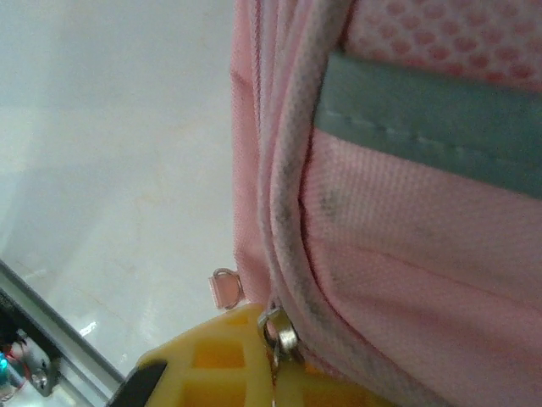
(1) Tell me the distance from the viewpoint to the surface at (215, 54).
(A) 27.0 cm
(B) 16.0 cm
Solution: (B) 16.0 cm
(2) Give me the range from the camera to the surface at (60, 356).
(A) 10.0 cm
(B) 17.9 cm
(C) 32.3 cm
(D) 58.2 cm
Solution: (C) 32.3 cm
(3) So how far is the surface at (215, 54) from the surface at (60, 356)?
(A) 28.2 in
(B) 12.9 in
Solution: (B) 12.9 in
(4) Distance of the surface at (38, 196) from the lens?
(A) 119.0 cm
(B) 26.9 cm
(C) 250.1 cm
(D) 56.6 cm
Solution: (B) 26.9 cm
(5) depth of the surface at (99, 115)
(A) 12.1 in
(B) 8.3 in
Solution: (B) 8.3 in
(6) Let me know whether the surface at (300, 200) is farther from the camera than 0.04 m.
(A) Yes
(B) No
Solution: (A) Yes
